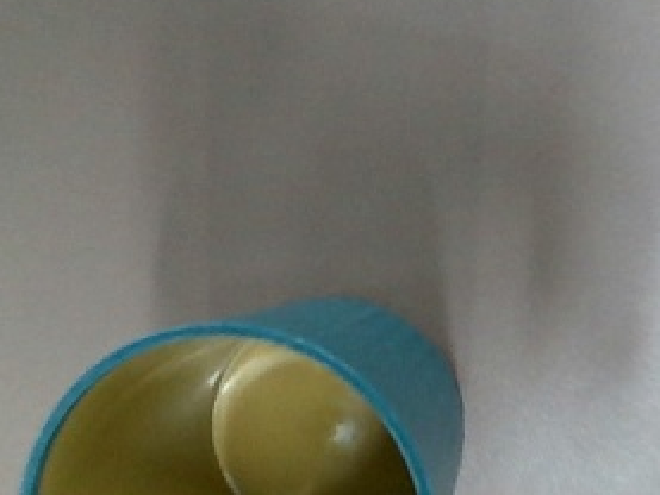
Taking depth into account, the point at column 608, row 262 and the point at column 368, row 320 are 6.7 cm apart.
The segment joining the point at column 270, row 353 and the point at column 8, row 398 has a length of 8.5 cm.
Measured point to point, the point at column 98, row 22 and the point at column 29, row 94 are 2.9 cm apart.
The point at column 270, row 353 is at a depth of 25.5 cm.
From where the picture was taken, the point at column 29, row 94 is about 28.0 cm away.
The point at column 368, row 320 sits 24.0 cm from the camera.
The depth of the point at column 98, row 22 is 27.5 cm.
